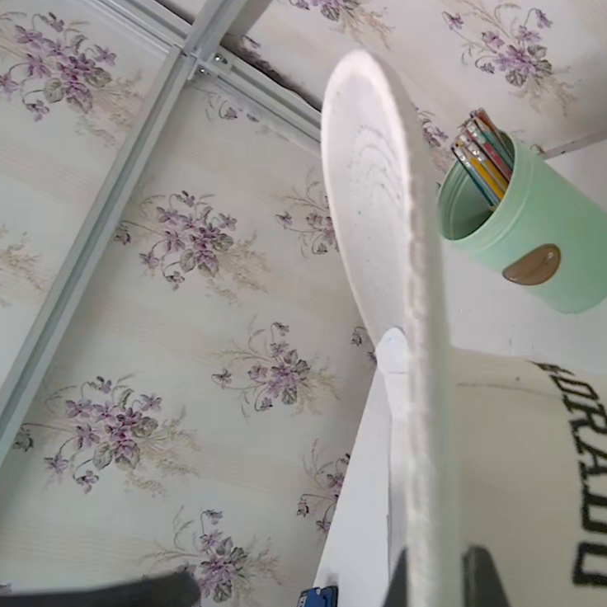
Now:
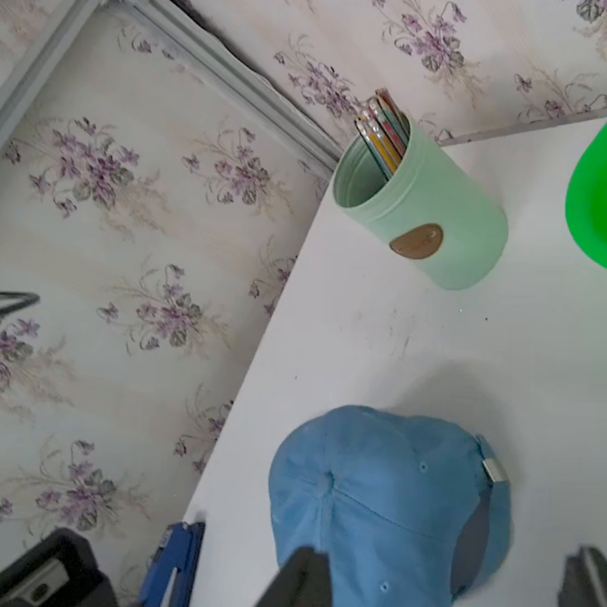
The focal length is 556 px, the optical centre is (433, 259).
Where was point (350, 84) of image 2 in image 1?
[431, 115]
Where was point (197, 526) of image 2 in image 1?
[330, 590]
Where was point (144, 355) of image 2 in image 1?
[260, 417]
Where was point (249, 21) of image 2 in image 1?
[325, 71]
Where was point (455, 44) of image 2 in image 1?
[541, 52]
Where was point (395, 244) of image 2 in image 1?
[509, 272]
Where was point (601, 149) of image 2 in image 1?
out of view
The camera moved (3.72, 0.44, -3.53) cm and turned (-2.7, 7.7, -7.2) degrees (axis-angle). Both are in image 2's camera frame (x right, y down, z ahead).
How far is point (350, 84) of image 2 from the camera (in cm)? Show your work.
Match in image 1: (431, 115)
Lens distortion: small, but non-square pixels can throw off triangulation
Depth by eye ≈ 76.8 cm
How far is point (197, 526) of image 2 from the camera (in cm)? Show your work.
Match in image 1: (330, 590)
Lens distortion: small, but non-square pixels can throw off triangulation
Depth by eye ≈ 68.3 cm
